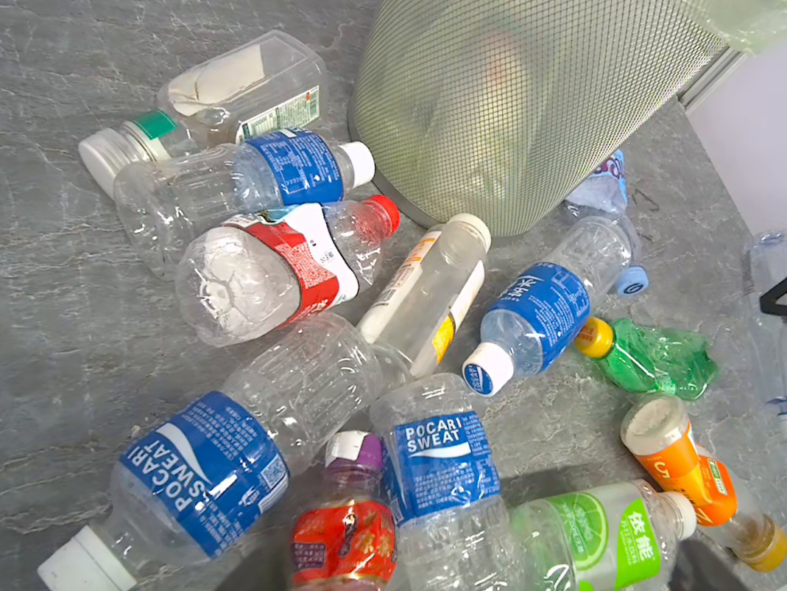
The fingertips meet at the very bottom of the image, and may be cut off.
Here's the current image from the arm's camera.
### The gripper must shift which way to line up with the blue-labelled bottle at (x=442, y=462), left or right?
left

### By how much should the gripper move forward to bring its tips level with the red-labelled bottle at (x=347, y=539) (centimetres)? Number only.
11

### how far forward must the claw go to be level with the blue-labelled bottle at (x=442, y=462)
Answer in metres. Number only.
0.15

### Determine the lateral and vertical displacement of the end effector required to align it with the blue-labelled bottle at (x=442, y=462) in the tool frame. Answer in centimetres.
left 1, down 12

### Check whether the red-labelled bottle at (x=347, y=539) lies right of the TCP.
No.

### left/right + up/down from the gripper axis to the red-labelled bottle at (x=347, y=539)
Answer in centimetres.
left 6, down 13

